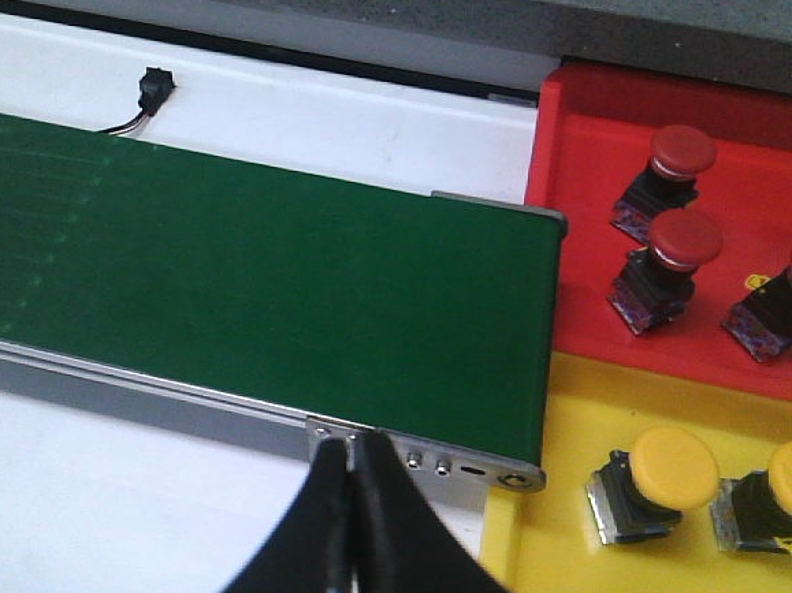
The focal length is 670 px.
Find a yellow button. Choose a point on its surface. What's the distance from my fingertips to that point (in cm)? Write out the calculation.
Where the fingertips would meet: at (367, 490), depth: about 11.7 cm
Yellow button: at (675, 470), depth: about 29.4 cm
Ahead = object depth - fingertip depth = 29.4 - 11.7 = 17.7 cm
Right of the fingertips: about 13.8 cm
Down from the fingertips: about 4.0 cm
Total distance = sqrt(ahead^2 + right^2 + down^2) = sqrt(17.7^2 + 13.8^2 + 4.0^2) = 22.8 cm
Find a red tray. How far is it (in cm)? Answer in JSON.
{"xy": [602, 112], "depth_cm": 51.5}
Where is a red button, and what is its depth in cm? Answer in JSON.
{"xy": [684, 149], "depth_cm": 40.0}
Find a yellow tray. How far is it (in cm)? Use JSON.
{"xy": [543, 549], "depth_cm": 35.0}
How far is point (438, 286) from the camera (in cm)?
35.8
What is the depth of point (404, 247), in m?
0.370
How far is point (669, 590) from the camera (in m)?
0.339
